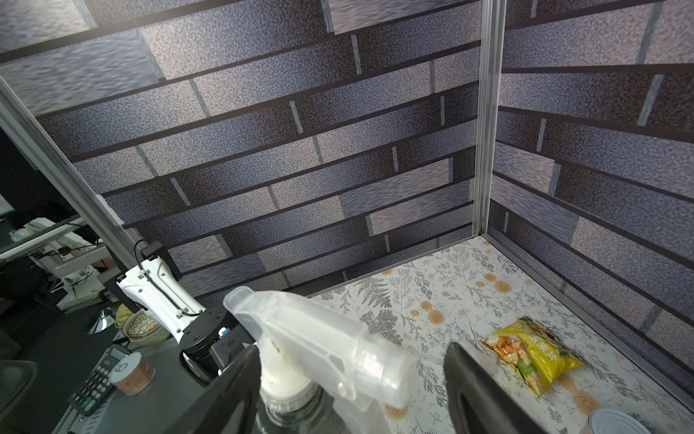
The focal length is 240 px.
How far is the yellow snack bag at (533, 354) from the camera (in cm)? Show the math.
True size ≈ 10.9 cm
Endpoints: (517, 371), (553, 334)
Size in the image = √((553 - 517)² + (371 - 334)²) = 52 px
Distance from the camera = focal length × true size / size in the image = 240 × 10.9 / 52 = 50.3 cm
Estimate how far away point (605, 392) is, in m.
0.441
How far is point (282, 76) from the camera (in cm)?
53.9
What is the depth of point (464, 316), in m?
0.616
